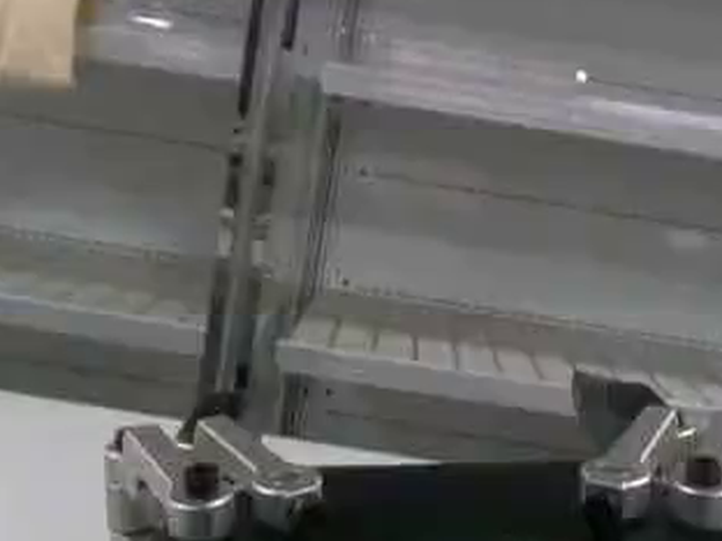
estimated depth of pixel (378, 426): 1.4 m
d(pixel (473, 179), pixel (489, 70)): 0.2 m
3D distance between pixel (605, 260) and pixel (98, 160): 0.9 m
